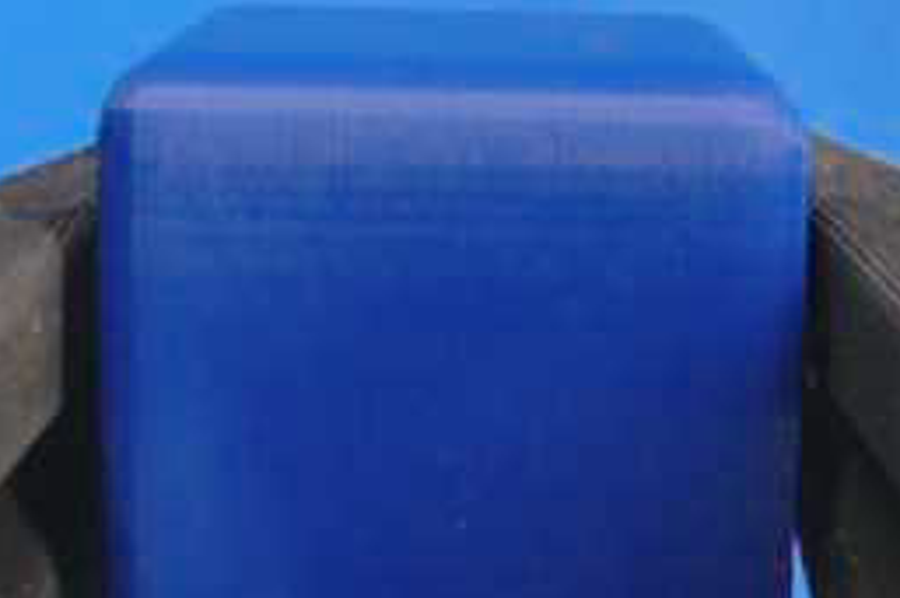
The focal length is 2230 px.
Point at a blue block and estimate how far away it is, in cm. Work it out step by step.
Location: (450, 354)
Edges: (98, 354), (798, 369)
Span in pixels = √((798 - 98)² + (369 - 354)²) = 700 px
True span ≈ 4.1 cm
Depth = focal length × true span / span in pixels = 2230 × 4.1 / 700 = 13.1 cm
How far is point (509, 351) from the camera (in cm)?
13.1
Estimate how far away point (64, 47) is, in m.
0.34
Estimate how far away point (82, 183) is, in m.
0.15
